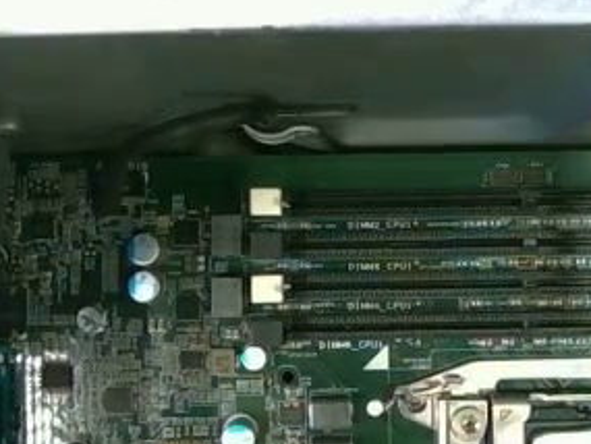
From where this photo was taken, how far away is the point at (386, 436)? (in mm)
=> 206 millimeters
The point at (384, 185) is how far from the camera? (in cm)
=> 20.8 centimeters
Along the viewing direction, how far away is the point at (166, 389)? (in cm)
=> 21.0 centimeters
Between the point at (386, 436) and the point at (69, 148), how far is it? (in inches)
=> 4.2 inches
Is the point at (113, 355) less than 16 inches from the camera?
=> yes
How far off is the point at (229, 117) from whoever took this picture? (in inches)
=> 6.7 inches
